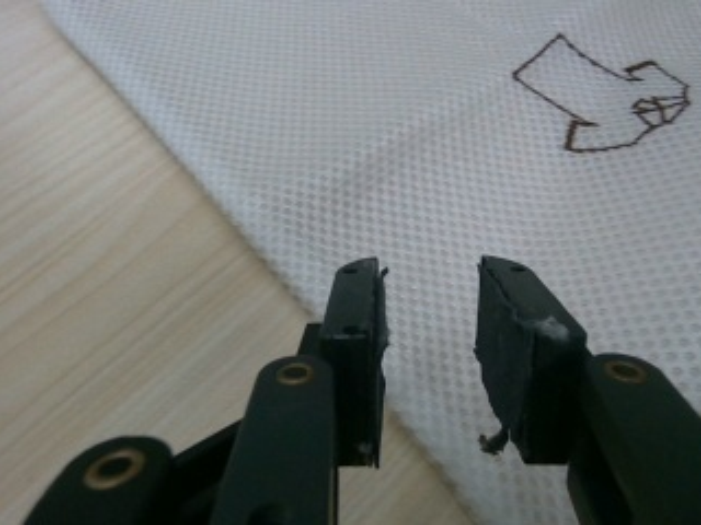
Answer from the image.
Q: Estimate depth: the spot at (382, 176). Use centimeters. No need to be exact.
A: Around 17 centimeters.
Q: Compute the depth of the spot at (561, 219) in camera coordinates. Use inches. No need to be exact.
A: Maybe 6 inches.
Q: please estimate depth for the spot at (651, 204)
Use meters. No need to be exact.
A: Maybe 0.16 meters.
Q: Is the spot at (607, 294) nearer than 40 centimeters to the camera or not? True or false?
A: true
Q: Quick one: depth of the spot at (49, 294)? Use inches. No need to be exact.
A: 6 inches from the camera.
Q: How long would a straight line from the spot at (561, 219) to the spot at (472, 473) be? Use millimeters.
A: I'd say 90 millimeters.
